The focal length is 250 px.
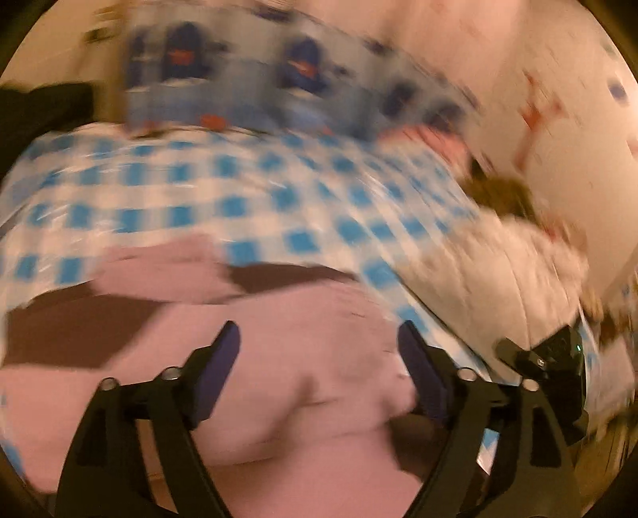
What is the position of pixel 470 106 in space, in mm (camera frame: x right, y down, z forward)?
(850, -851, 963)

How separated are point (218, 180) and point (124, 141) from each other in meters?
0.293

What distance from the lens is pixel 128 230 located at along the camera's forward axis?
0.345m

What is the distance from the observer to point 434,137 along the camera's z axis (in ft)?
3.388

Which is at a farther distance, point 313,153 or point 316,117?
point 316,117

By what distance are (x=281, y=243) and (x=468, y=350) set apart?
0.385 metres

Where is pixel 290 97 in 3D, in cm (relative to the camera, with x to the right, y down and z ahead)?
(-8.3, -52.0, 66.1)

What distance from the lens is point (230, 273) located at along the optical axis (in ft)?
0.992

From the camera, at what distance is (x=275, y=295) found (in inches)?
11.13

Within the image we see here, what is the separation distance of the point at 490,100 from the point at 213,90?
1475 mm

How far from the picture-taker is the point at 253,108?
69.8 cm

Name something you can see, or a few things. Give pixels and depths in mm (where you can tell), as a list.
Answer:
- patterned blue pillow (247, 76): 599 mm
- pink garment (302, 358)
- white quilt (495, 262): 340 mm
- blue-and-white checked sheet (247, 188): 482 mm

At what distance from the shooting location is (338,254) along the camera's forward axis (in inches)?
17.75

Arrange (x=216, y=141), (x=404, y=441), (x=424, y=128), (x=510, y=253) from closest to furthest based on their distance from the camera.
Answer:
(x=404, y=441) < (x=510, y=253) < (x=216, y=141) < (x=424, y=128)

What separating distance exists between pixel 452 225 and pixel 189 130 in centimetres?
90.0

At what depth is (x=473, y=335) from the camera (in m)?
0.330

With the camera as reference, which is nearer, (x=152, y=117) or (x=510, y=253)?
(x=510, y=253)

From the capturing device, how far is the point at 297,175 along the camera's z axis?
0.515 meters
